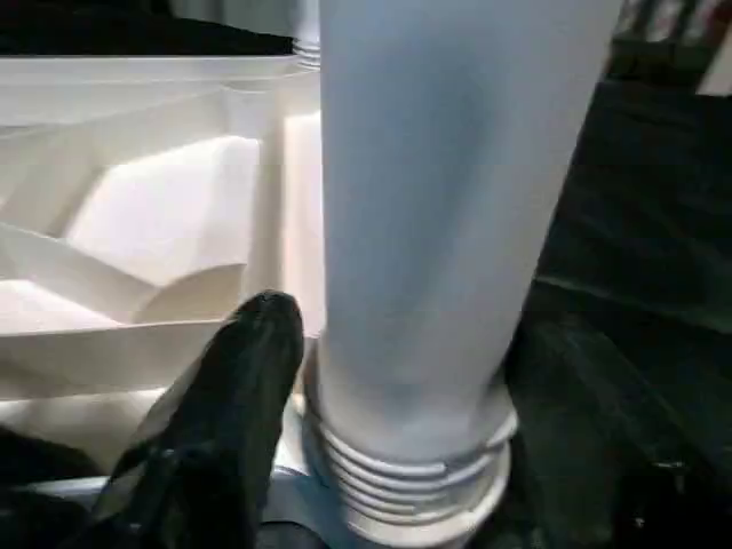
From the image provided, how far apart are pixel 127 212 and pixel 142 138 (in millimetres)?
70

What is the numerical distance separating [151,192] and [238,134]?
83mm

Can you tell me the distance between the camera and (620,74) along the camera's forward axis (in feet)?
3.18

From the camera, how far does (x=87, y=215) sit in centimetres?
24.5

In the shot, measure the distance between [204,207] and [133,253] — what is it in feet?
0.16

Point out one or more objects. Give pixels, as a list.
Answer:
- leg [447,229]

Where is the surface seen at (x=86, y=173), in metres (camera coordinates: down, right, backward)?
(-0.065, -0.165, -0.268)

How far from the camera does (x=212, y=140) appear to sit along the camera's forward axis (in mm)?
313

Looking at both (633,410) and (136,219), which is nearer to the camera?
(633,410)

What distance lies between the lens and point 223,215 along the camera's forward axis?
24.6 centimetres

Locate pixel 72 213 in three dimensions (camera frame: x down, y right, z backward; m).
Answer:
(-0.037, -0.158, -0.244)

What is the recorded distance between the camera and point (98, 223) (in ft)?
0.78

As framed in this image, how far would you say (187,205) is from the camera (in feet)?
0.83

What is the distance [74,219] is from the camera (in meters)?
0.24

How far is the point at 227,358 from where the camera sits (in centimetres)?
6.2
